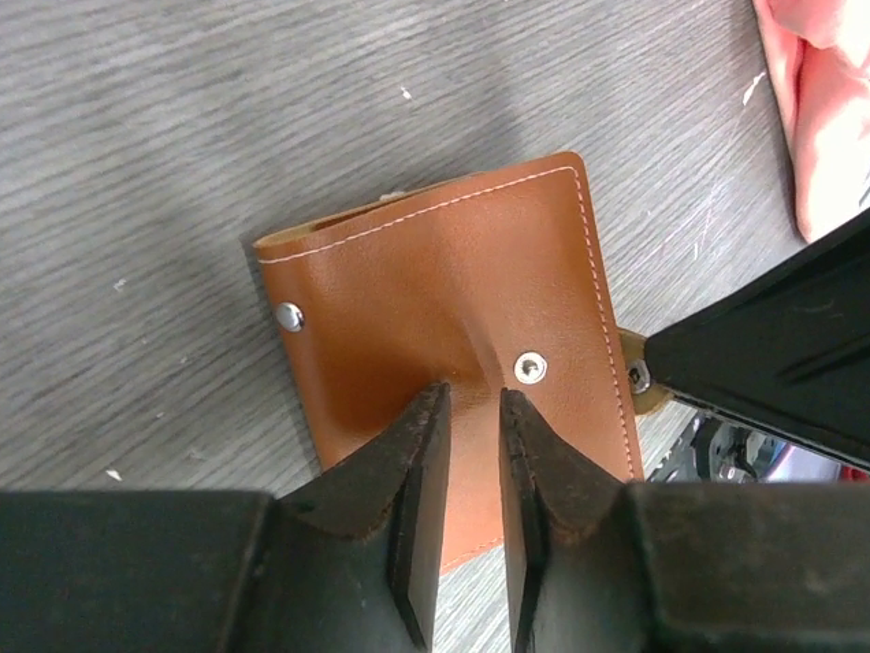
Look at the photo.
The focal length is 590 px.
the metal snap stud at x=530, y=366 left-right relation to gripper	right
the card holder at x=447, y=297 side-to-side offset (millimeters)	5 to the left
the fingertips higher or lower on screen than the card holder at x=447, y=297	lower
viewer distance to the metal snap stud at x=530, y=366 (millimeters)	153
